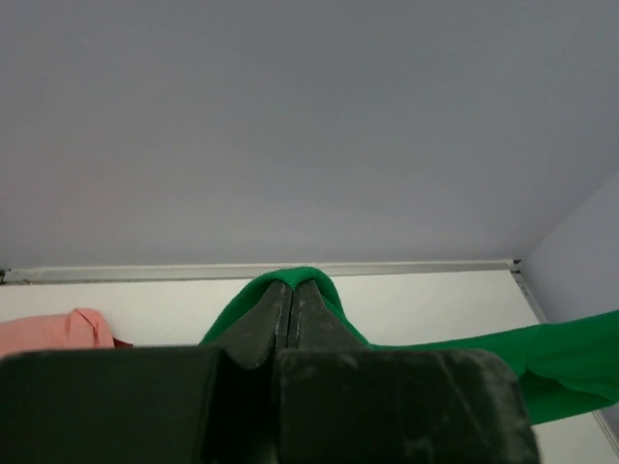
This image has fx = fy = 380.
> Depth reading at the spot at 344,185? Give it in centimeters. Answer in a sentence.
Looking through the camera, the spot at 344,185 is about 67.5 cm away.
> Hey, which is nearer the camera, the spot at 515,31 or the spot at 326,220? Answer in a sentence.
Looking at the spot at 515,31 and the spot at 326,220, the camera sits closer to the spot at 515,31.
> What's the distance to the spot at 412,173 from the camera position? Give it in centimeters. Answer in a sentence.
The camera is separated from the spot at 412,173 by 68.0 cm.
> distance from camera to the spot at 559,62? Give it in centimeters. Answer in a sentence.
The distance between the lens and the spot at 559,62 is 54.3 cm.
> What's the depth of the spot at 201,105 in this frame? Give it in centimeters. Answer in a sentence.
The camera is separated from the spot at 201,105 by 51.4 cm.
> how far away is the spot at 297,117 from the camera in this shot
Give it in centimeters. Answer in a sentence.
The estimated depth of the spot at 297,117 from the camera is 55.2 cm.
